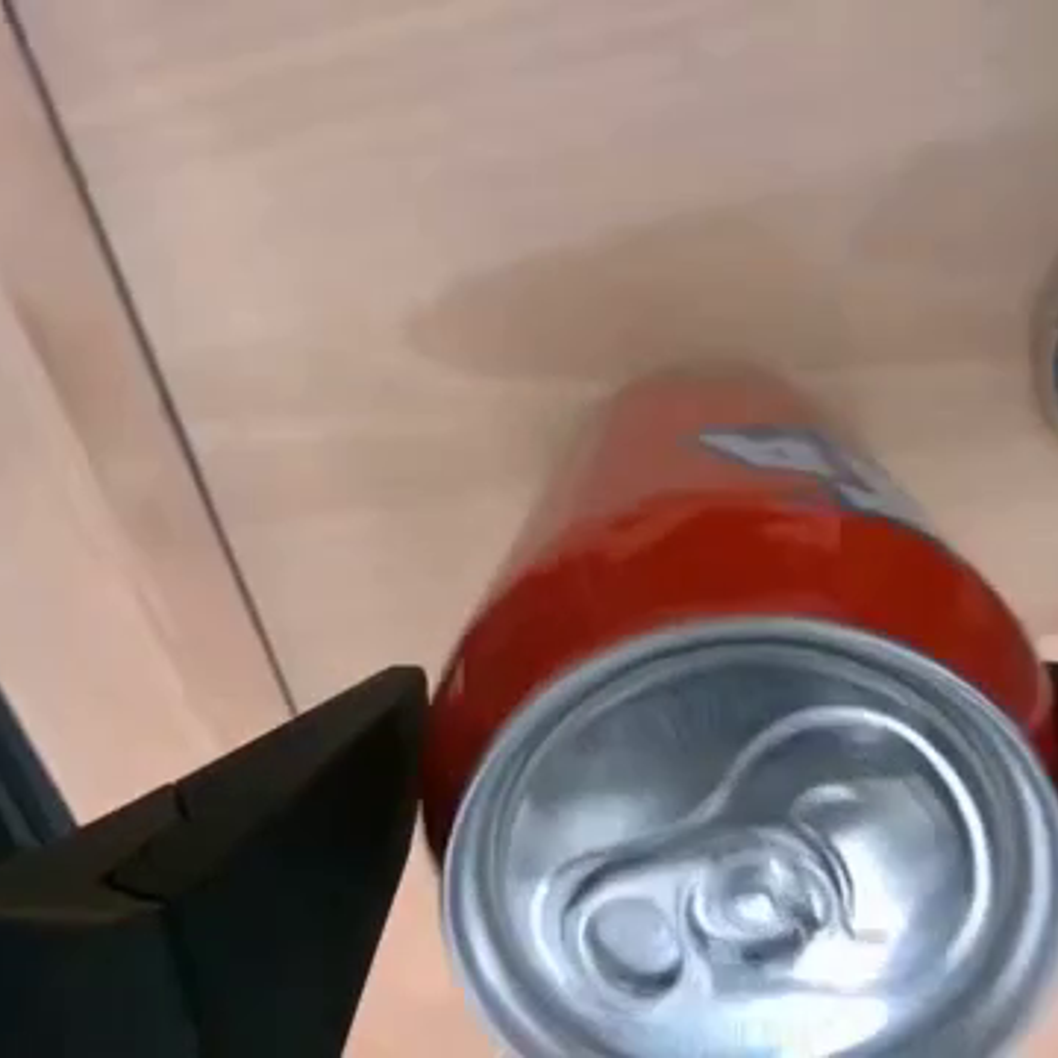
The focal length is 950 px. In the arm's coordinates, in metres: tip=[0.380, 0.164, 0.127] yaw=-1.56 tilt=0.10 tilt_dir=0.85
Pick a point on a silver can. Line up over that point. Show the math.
Silver can: at (759, 865)
Where the gripper would land: (737, 697)
Offset right in the picture ≈ 0.001 m
Offset up in the picture ≈ -0.001 m
Picture right, in the arm's axes = (cos(yaw), sin(yaw)) = (cos(-1.56), sin(-1.56)) = (0.011, -1.000)
Picture up, in the arm's axes = (-sin(yaw), cos(yaw)) = (1.000, 0.011)
Move = offset right × picture right + offset up × picture up = 0.001 × (0.011, -1.000) + (-0.001) × (1.000, 0.011) = (-0.001, -0.001) m
Goal = tip + move = (0.380, 0.164) + (-0.001, -0.001) = (0.379, 0.163) m
Distance to move = √((-0.001)² + (-0.001)²) = 0.001 m
Lined up already (within 0.02 m)? 0.001 < 0.02, so yes
